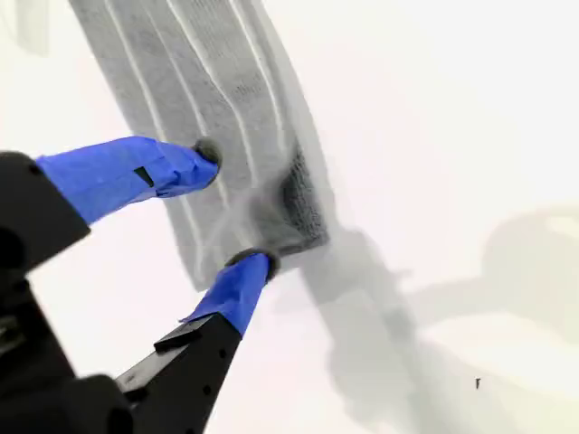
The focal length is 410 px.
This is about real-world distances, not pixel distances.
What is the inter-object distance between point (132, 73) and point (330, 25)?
0.112 m

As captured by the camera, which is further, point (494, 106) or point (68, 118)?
point (68, 118)

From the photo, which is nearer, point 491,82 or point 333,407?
point 491,82

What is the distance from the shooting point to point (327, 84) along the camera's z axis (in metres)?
0.188

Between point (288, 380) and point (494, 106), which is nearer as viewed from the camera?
point (494, 106)

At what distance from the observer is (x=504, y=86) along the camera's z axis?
0.161 metres

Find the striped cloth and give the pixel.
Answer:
(194, 81)

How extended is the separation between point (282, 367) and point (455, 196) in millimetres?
125

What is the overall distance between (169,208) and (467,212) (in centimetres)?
15.1

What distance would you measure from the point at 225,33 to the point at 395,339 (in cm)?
16.9

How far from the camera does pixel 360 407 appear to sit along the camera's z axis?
0.209 metres

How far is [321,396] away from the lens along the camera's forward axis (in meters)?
0.215

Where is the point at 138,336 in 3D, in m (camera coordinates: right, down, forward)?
(-0.093, 0.073, 0.249)

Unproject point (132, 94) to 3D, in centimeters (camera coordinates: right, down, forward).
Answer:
(-8.9, -6.8, 22.7)

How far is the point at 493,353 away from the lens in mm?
184

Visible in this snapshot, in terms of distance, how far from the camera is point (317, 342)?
8.40 inches

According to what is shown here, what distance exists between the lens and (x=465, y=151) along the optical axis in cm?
17.3

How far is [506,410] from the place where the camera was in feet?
0.597
